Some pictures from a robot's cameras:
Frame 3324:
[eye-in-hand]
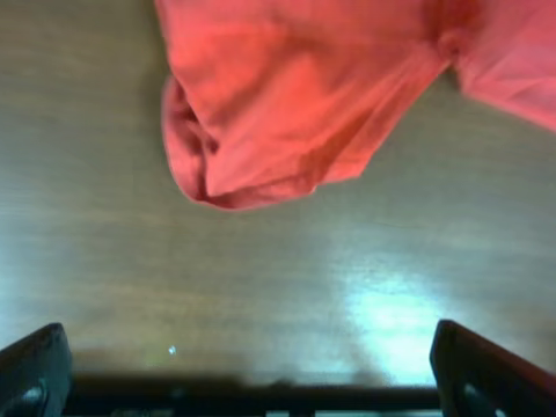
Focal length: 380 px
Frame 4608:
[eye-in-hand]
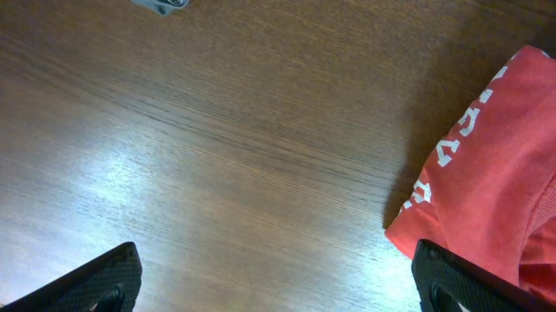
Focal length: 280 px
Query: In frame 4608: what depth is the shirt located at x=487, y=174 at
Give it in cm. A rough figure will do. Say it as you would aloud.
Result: Eighteen centimetres.
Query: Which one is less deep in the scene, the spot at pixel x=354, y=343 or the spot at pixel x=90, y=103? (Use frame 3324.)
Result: The spot at pixel x=90, y=103.
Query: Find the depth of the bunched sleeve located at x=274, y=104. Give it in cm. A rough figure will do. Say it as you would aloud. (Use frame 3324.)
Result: Twenty-five centimetres.
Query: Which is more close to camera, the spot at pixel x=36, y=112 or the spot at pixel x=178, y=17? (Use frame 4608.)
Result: The spot at pixel x=178, y=17.
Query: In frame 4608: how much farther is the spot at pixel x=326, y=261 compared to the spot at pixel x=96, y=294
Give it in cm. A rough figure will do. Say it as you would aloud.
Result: Twenty-three centimetres.
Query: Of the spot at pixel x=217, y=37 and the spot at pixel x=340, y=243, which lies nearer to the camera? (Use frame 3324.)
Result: The spot at pixel x=217, y=37.
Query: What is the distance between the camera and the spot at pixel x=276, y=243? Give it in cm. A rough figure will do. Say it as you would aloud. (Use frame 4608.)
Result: Thirty centimetres.
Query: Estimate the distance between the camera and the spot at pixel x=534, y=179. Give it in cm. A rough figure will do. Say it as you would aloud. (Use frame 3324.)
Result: Thirty-two centimetres.
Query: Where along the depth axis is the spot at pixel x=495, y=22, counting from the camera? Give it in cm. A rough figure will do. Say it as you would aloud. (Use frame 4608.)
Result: Nineteen centimetres.
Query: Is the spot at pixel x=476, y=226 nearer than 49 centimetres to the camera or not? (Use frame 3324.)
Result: Yes.
